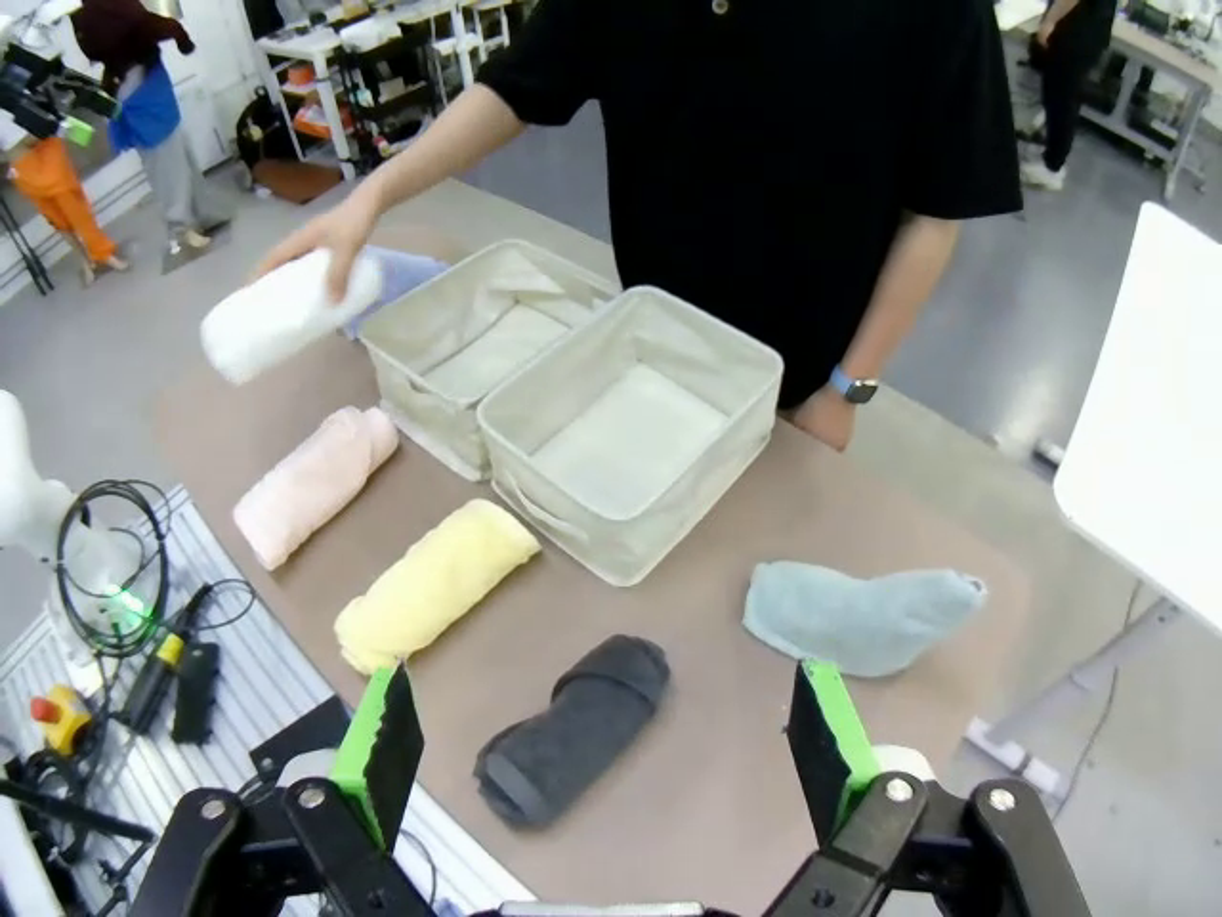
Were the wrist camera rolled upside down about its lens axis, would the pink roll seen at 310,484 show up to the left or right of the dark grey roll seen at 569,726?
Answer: right
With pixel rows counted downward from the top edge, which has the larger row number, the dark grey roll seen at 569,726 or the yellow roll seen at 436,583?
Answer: the dark grey roll
